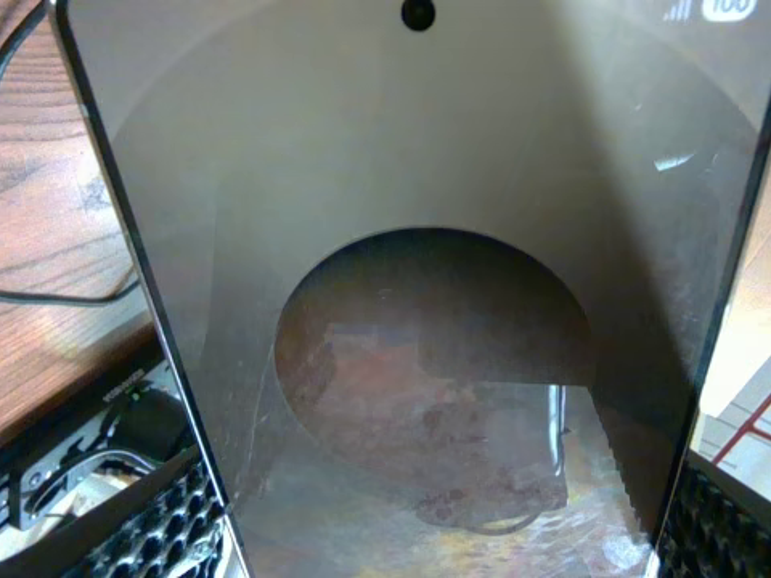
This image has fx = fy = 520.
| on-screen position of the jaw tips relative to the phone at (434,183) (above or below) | below |
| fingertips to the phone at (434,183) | 2.2 inches |
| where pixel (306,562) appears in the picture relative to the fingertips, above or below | below |
